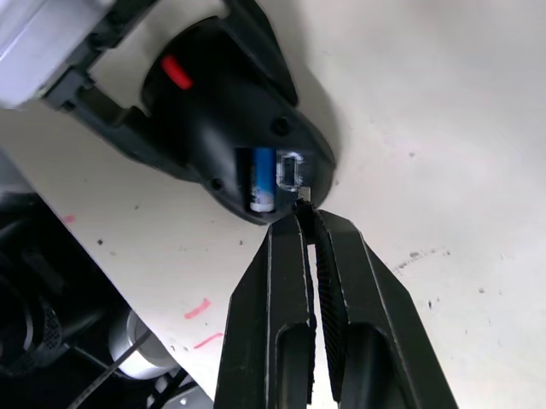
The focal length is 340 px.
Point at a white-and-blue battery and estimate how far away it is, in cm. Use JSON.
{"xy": [264, 157], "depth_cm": 15.5}
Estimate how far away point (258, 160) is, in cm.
15.6
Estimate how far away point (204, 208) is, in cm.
19.1
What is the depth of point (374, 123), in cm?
16.2
